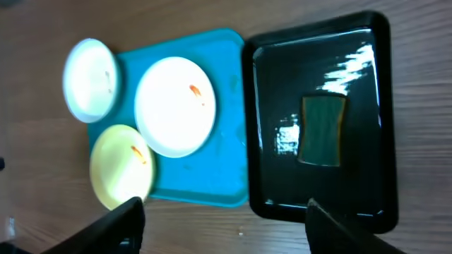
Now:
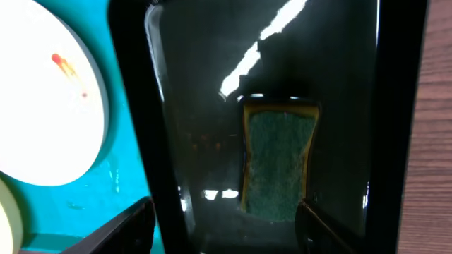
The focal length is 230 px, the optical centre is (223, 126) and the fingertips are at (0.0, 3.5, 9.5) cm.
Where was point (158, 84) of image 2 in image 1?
[255, 90]
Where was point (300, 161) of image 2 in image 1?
[334, 126]
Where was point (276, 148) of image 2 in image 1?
[320, 116]
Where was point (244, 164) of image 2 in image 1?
[302, 131]
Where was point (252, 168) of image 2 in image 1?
[306, 132]
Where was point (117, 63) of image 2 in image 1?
[240, 80]
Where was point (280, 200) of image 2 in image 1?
[322, 150]
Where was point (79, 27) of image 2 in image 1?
[207, 70]
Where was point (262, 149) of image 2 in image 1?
[312, 119]
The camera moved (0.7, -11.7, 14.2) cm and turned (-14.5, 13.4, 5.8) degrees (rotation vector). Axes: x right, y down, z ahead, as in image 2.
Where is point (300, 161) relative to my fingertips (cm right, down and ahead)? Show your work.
Match in image 1: (334, 126)
Lens distortion: small
With the camera's turn undone = (334, 126) rotated by (14.5, -13.4, -5.8) degrees = (273, 60)
Disparity in y = 60 - 161 = -101 px
Pixels from centre = 60 - 126 = -66 px
Depth = (focal length × move down - pixels from centre × move ahead) / disparity = (230 × (-11.7) - (-66) × 14.2) / (-101) = (-2691 - (-937.2)) / (-101) = -1753.8 / (-101) = 17.4 cm
Right of the camera = (x - centre x) × depth / focal length = (300 - 223) × 17.4 / 230 = 5.8 cm
Down from the camera = (y - centre y) × depth / focal length = (161 - 126) × 17.4 / 230 = 2.6 cm
From the fingertips = (right, down, depth) - fingertips = (5.8, 2.6, 17.4) - (0.0, 3.5, 9.5) = (5.8, -0.9, 7.9) cm
Between the fingers? no
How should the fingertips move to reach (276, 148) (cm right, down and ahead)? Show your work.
Match in image 1: (320, 116)
Lens distortion: small
With the camera's turn undone = (320, 116) rotated by (14.5, -13.4, -5.8) degrees = (260, 51)
Disparity in y = 51 - 148 = -97 px
Pixels from centre = 51 - 126 = -75 px
Depth = (focal length × move down - pixels from centre × move ahead) / disparity = (230 × (-11.7) - (-75) × 14.2) / (-97) = (-2691 - (-1065)) / (-97) = -1626 / (-97) = 16.8 cm
Right of the camera = (x - centre x) × depth / focal length = (276 - 223) × 16.8 / 230 = 3.9 cm
Down from the camera = (y - centre y) × depth / focal length = (148 - 126) × 16.8 / 230 = 1.6 cm
From the fingertips = (right, down, depth) - fingertips = (3.9, 1.6, 16.8) - (0.0, 3.5, 9.5) = (3.9, -1.9, 7.3) cm
Between the fingers? no
